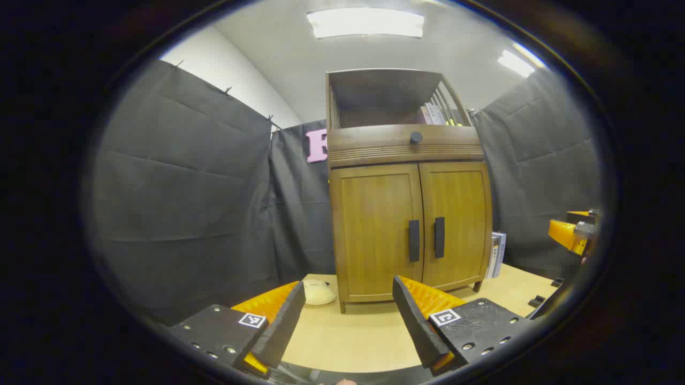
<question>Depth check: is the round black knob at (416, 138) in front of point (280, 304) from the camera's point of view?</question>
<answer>No.</answer>
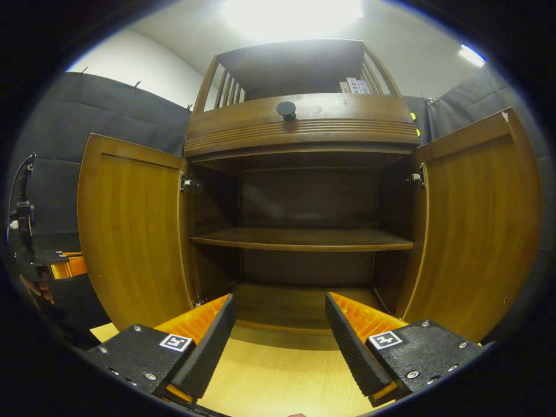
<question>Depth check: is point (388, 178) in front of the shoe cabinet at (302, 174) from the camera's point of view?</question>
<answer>Yes.</answer>
